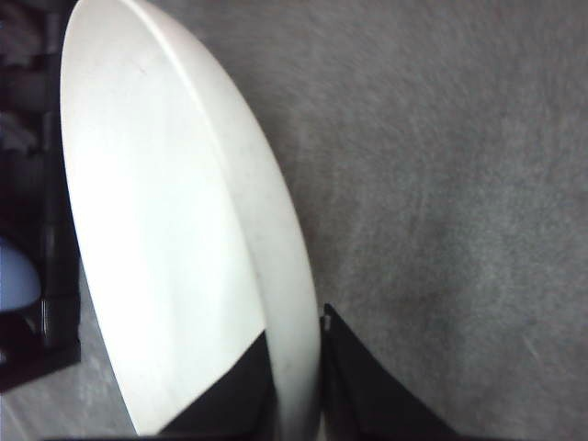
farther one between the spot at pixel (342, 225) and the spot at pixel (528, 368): The spot at pixel (342, 225)
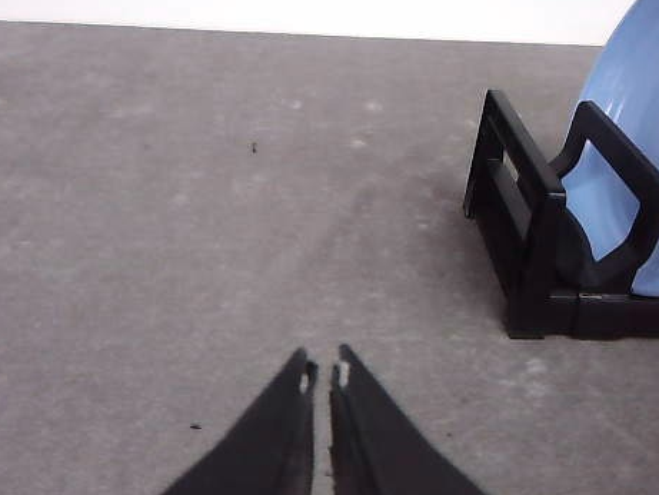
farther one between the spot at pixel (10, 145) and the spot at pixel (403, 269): The spot at pixel (10, 145)
